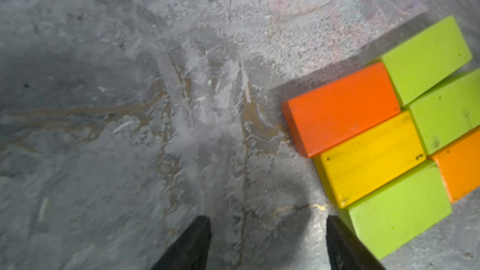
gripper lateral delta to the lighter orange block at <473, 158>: right by 4.7 inches
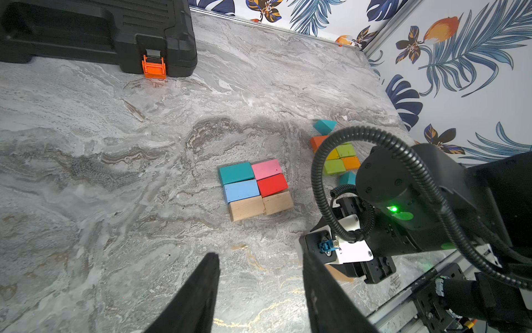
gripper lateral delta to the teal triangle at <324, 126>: right by 6.2 inches
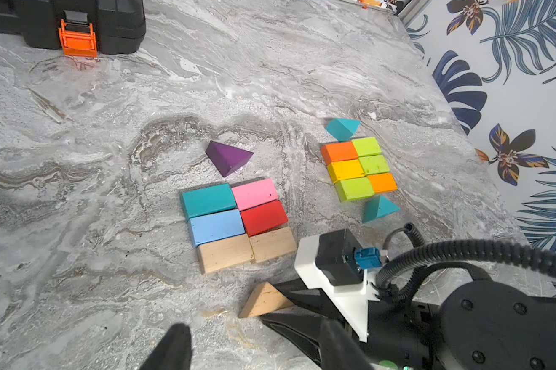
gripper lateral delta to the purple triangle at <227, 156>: left by 1.5 inches
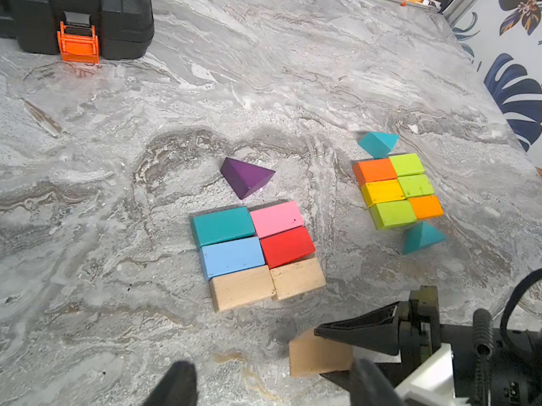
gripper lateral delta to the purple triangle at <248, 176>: left by 1.2 inches
